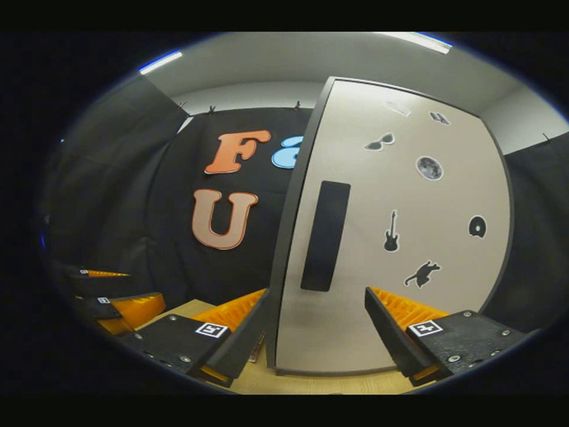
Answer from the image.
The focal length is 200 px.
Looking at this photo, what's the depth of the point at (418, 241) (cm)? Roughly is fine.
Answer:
That's 22 centimetres.
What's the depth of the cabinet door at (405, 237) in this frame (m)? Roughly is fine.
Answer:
Roughly 0.22 metres from the viewpoint.
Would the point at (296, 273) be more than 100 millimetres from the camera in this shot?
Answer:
yes
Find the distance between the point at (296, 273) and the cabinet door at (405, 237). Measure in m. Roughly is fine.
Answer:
About 0.17 metres.
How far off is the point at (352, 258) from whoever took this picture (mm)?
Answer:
234 millimetres from the camera.
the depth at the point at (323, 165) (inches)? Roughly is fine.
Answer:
About 11 inches.
